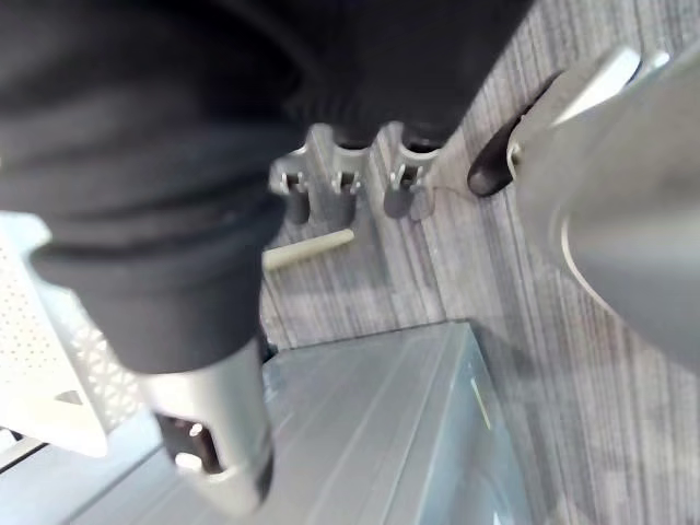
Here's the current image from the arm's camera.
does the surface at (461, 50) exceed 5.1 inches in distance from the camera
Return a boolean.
False

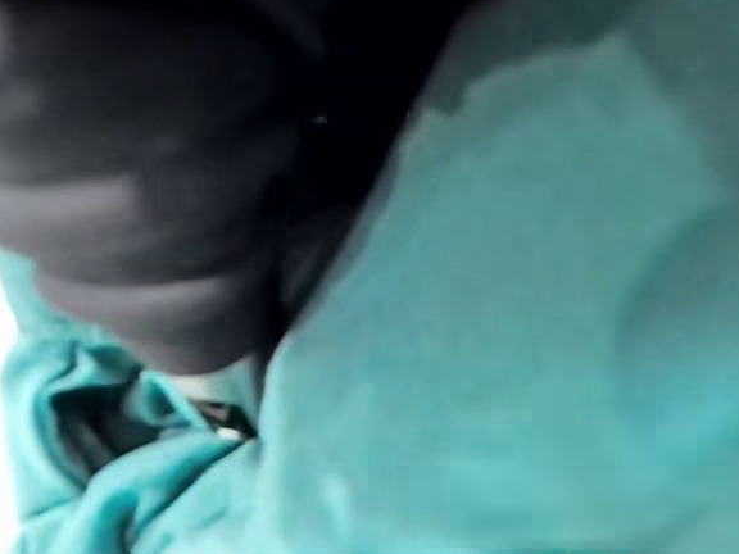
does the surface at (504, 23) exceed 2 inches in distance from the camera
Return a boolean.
True

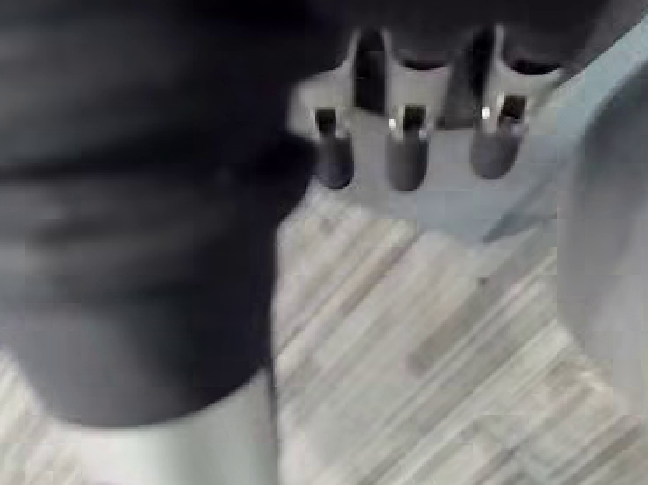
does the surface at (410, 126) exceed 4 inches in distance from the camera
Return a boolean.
True

